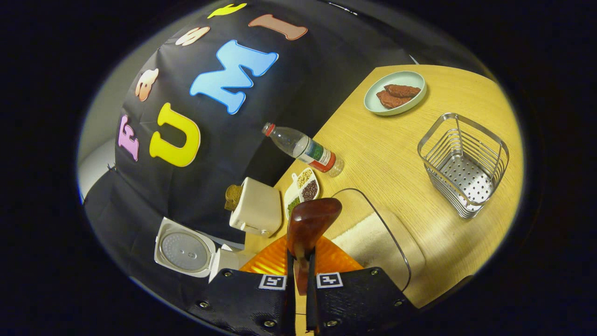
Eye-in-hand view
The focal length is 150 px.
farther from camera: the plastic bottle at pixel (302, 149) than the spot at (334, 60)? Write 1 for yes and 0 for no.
0
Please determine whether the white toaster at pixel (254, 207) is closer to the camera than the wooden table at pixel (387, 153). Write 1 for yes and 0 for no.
0
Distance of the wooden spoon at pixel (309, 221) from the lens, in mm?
77 mm
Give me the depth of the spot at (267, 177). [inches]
29.3 in
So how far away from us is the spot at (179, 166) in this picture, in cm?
61.9 cm
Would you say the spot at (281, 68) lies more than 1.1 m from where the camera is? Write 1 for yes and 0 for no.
0
